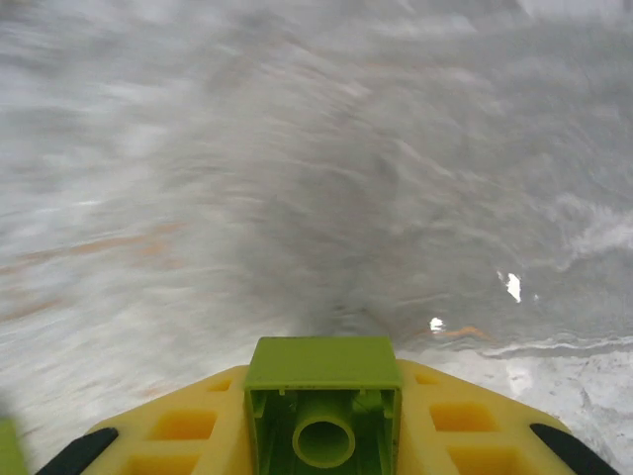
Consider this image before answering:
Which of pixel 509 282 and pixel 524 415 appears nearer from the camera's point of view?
pixel 524 415

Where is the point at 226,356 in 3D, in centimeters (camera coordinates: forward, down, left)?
(12.3, 3.8, 2.9)

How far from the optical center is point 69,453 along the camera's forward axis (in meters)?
0.058

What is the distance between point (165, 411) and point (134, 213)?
0.067 meters

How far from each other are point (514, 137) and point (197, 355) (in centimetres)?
11.5

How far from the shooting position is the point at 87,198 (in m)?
0.117

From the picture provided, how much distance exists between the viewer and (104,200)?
0.117 metres

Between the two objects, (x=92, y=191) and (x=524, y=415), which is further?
(x=92, y=191)

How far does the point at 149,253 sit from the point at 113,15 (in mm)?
69

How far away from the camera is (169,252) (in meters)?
0.118

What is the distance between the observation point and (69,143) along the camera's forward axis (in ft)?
0.376

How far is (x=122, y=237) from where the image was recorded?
0.119 m

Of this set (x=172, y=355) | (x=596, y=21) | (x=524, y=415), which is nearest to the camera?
(x=524, y=415)

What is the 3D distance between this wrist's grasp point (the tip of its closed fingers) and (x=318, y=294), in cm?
3.0

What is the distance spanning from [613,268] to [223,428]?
4.44 inches

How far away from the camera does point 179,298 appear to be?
12.1cm

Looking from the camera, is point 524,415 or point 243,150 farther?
point 243,150

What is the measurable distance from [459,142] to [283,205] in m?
0.053

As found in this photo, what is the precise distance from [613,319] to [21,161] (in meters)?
0.183

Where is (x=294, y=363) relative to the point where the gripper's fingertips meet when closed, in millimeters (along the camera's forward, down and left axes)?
(-12, -9, 6)

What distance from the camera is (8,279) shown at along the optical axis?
0.124 m

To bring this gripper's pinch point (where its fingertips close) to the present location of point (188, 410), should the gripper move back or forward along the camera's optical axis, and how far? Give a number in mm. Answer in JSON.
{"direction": "back", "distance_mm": 23}

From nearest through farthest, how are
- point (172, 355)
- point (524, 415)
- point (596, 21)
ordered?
1. point (524, 415)
2. point (596, 21)
3. point (172, 355)

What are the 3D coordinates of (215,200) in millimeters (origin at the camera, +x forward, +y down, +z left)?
(114, -11, 30)

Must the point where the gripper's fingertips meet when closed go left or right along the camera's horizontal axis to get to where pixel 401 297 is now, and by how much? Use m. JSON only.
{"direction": "right", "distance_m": 0.024}

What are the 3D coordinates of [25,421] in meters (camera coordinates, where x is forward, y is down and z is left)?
(0.133, 0.063, 0.101)

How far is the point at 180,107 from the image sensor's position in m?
0.110
